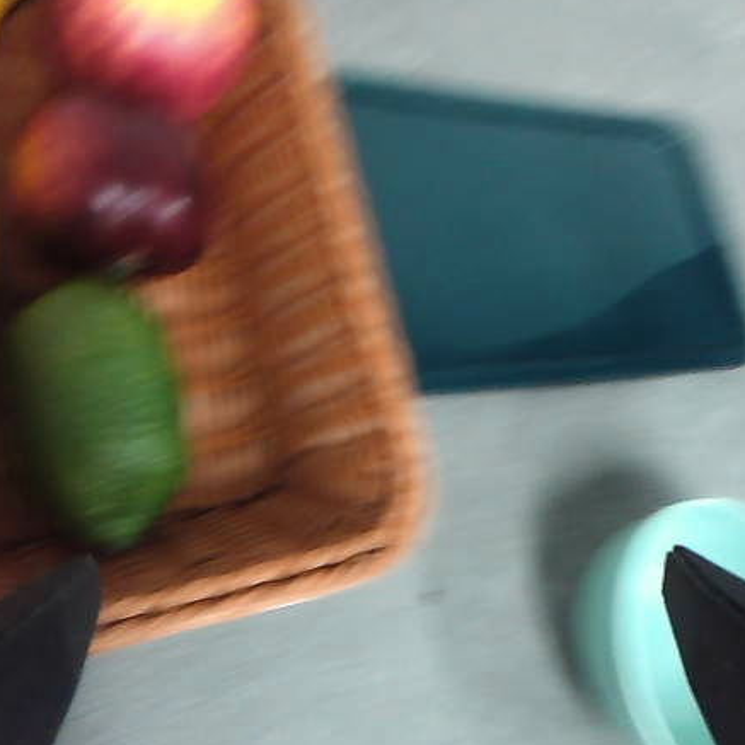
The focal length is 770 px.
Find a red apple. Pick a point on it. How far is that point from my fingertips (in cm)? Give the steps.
Where the fingertips would meet: pixel (390, 571), depth ~ 12.3 cm
Red apple: pixel (161, 40), depth ~ 26.6 cm
Forward = object depth - fingertip depth = 26.6 - 12.3 = 14.3 cm
Right of the fingertips ~ -7.7 cm
Down from the fingertips ~ -14.8 cm
Total distance = sqrt(forward**2 + right**2 + down**2) = sqrt(14.3**2 + (-7.7)**2 + (-14.8)**2) = 22.0 cm
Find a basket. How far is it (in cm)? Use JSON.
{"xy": [300, 503], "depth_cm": 28.2}
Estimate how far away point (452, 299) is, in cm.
37.5
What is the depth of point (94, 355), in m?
0.232
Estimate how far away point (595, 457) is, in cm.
38.9
